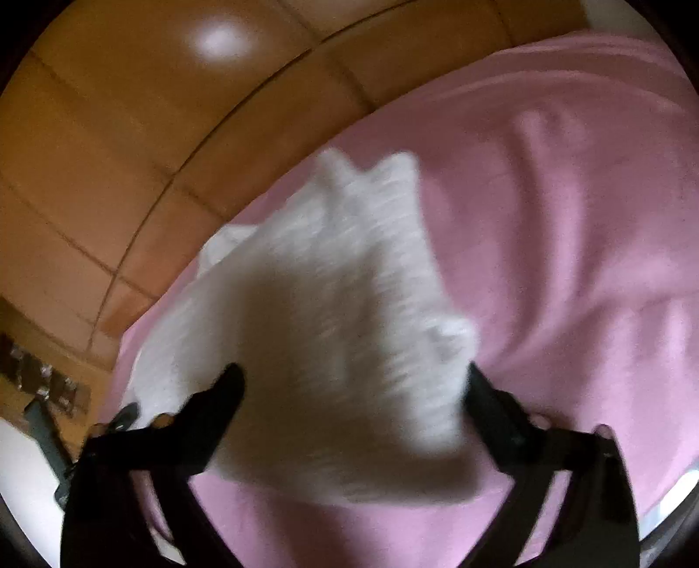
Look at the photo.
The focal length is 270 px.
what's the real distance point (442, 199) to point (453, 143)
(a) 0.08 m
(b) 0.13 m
a
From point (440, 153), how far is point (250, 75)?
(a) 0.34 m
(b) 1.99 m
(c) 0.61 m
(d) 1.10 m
a
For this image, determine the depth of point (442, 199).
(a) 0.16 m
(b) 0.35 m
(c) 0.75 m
a
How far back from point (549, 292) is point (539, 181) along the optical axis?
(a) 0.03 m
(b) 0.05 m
a
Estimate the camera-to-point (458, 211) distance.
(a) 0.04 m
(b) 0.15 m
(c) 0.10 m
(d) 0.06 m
b
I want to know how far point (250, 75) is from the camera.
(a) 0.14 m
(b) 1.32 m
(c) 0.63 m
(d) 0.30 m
d
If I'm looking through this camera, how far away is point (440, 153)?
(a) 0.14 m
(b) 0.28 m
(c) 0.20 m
c
